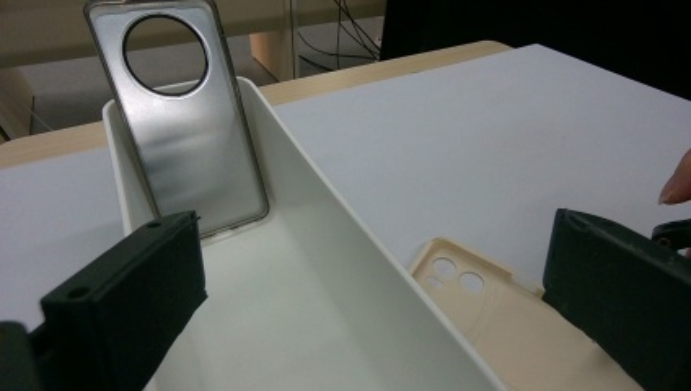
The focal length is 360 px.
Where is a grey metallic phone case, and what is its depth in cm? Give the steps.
Location: (188, 126)
Endpoints: (128, 126), (236, 90)
Size in the image = √((236 - 128)² + (126 - 90)²) = 114 px
Actual size ≈ 7.6 cm
Distance = focal length × actual size / size in the image = 360 × 7.6 / 114 = 24.0 cm
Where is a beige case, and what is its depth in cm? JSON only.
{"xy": [538, 352], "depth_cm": 21.4}
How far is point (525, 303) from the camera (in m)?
0.239
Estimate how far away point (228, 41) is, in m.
2.301
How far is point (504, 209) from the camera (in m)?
0.310
